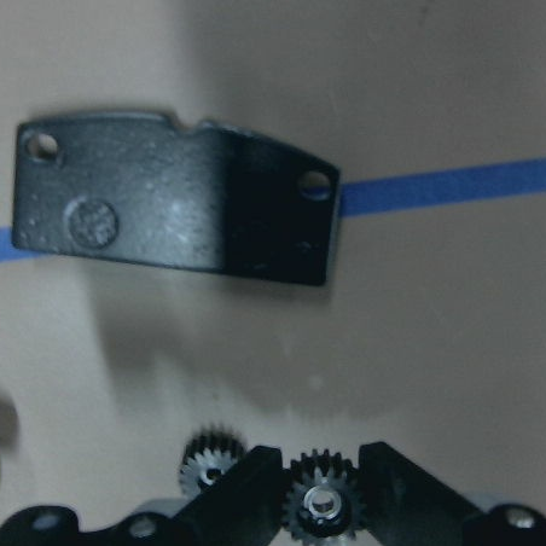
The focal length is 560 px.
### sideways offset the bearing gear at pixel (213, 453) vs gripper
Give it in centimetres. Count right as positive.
-3.1

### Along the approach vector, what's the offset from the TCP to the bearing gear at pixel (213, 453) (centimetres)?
1.3

